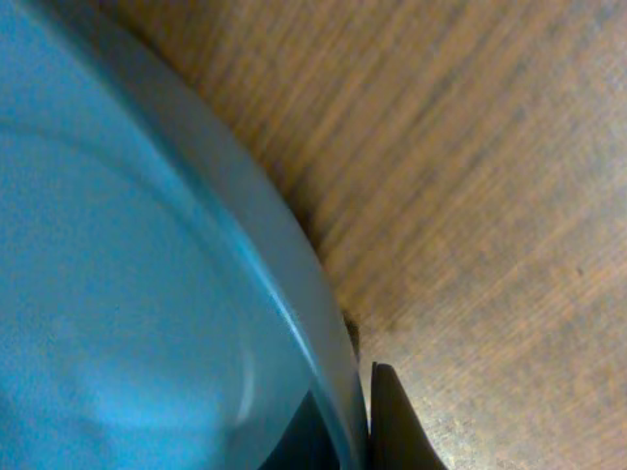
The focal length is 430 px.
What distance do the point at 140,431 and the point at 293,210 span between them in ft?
0.288

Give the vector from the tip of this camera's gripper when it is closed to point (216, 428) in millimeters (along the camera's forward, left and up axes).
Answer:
(28, 35, -21)

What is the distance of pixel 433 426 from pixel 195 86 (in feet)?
0.328

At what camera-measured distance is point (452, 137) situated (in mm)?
80

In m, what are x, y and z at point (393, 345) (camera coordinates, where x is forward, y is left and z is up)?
(0.102, -0.020, -0.027)

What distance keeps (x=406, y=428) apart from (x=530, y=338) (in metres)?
0.042

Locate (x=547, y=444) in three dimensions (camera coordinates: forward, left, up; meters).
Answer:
(0.100, -0.058, -0.052)

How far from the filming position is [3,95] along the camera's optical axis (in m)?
0.099

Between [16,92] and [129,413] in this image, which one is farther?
[129,413]

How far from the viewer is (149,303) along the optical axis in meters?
0.112

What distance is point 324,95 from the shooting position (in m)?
0.084

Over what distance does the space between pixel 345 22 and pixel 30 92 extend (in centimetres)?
7.1

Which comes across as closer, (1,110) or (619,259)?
(619,259)

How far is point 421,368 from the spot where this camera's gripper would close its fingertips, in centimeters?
2.1

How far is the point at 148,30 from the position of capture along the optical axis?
0.296 ft

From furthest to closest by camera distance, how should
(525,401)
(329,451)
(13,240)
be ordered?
1. (13,240)
2. (525,401)
3. (329,451)

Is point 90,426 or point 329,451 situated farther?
point 90,426

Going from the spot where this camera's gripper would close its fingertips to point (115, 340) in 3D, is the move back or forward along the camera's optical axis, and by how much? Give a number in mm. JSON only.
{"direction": "forward", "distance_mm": 26}

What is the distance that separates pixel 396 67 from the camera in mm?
78

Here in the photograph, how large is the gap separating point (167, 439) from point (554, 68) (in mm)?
137

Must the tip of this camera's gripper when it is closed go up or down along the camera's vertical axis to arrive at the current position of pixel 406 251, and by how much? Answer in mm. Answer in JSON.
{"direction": "up", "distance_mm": 31}

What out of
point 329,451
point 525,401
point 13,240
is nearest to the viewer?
point 329,451

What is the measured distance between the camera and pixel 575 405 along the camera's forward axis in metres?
0.094

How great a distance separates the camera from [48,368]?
0.437 feet

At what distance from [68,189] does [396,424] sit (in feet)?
0.299

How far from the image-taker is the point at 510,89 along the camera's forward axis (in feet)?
0.242

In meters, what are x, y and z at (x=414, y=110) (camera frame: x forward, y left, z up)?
(0.080, -0.020, 0.024)
